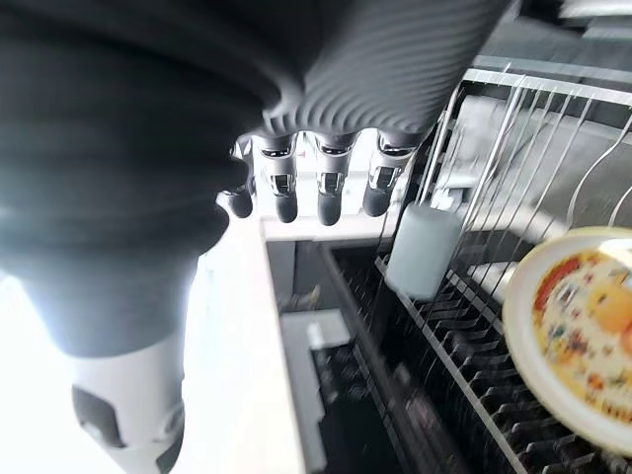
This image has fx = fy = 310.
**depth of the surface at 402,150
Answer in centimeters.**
12.0 cm.

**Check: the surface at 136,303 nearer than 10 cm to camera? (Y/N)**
Y.

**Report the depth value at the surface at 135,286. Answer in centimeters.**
6.1 cm.

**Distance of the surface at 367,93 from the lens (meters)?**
0.073 m.

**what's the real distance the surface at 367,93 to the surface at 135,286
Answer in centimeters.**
6.6 cm.

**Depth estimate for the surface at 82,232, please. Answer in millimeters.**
52 mm.

